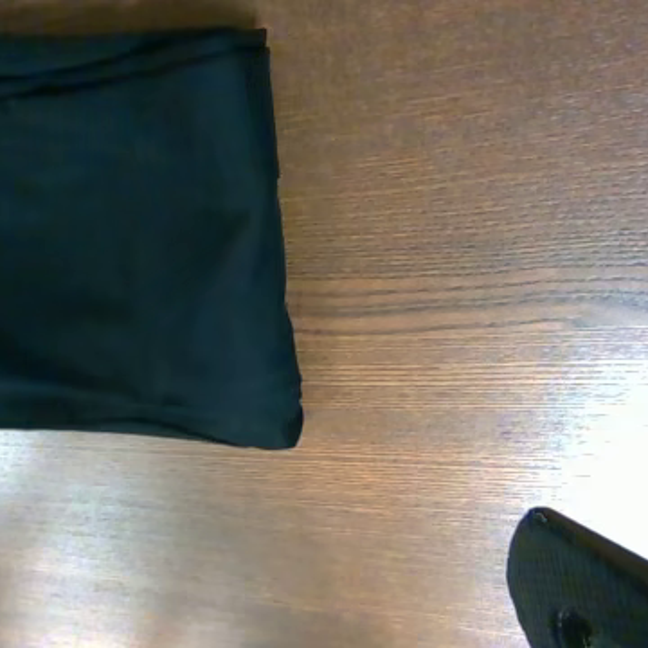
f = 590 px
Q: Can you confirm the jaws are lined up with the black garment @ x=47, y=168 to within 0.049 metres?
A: no
